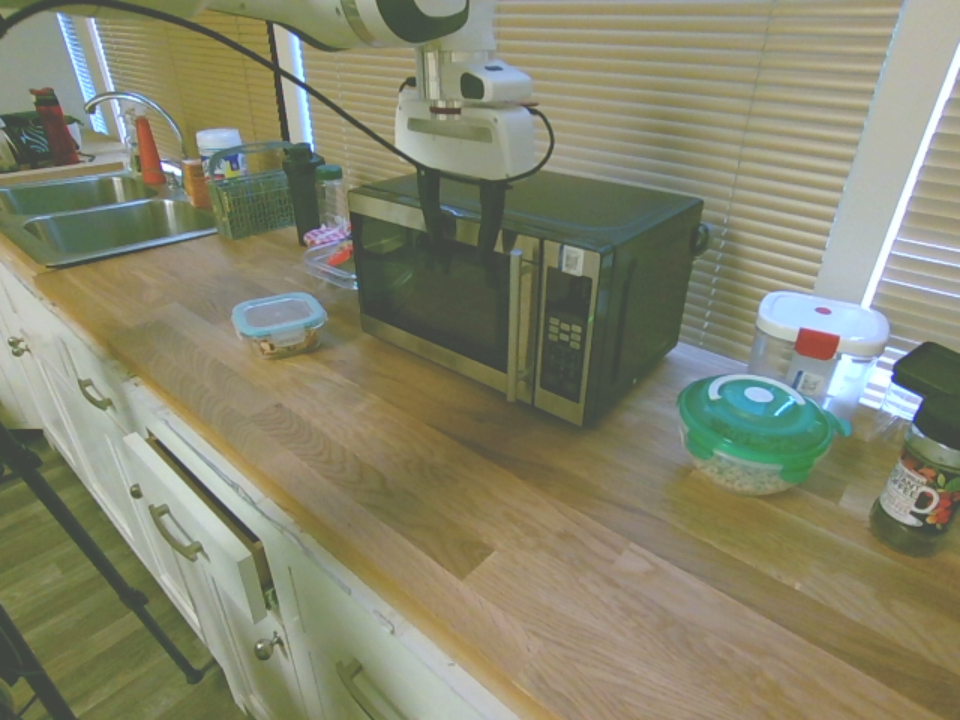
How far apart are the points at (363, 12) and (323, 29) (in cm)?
7.0
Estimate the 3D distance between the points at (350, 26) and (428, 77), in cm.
9.5
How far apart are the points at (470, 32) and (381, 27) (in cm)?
10.4
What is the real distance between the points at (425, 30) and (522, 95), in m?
0.119
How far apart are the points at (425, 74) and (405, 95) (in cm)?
9.9
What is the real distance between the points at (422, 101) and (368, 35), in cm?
13.0
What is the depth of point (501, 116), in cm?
58.3
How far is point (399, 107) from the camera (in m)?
0.697
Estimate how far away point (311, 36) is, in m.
0.586
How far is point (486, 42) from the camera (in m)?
0.598
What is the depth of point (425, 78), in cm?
61.4
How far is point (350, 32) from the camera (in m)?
0.551
